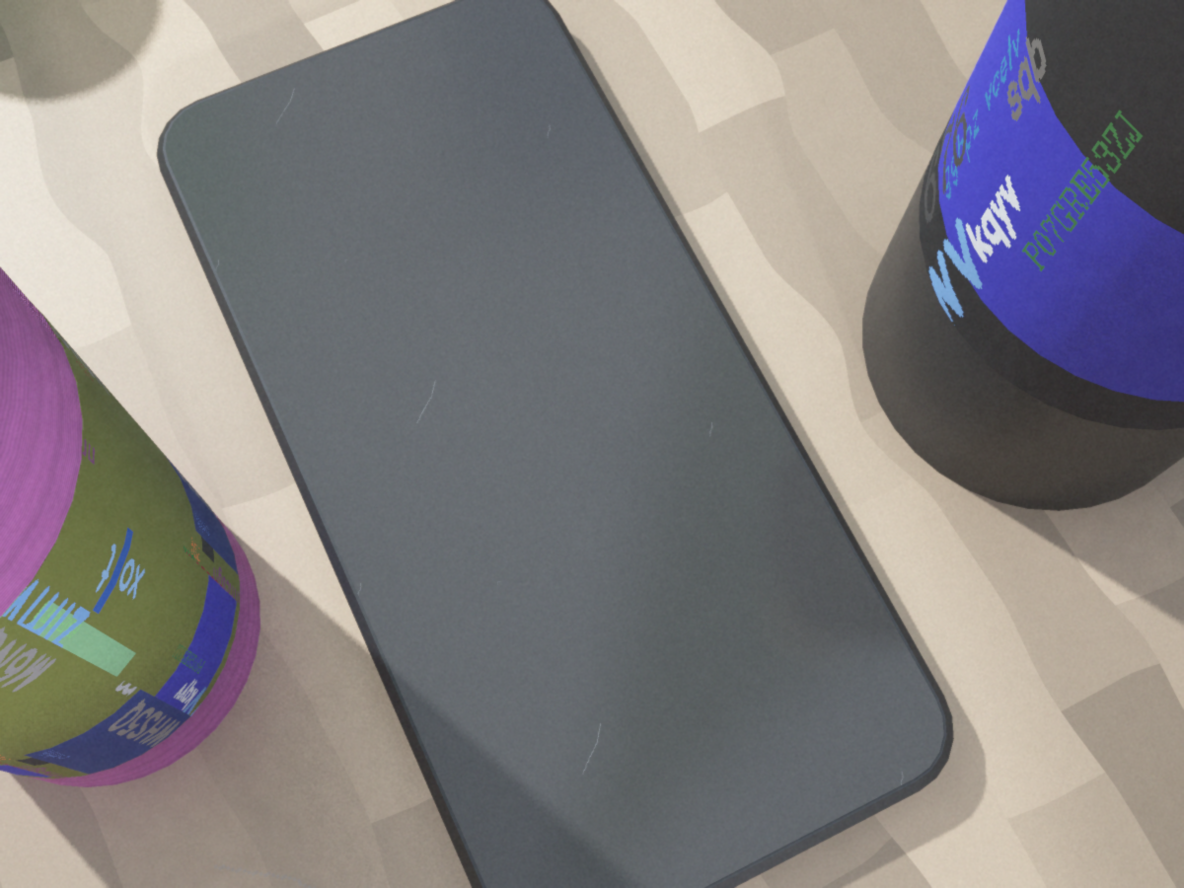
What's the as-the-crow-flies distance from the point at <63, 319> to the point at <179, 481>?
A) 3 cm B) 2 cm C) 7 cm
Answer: C) 7 cm
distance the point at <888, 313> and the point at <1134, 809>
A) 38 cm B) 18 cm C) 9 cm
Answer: C) 9 cm
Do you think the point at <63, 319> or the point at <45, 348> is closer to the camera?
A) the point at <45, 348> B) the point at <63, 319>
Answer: A) the point at <45, 348>
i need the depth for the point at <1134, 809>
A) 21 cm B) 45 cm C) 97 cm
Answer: A) 21 cm
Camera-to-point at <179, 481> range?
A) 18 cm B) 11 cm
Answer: A) 18 cm
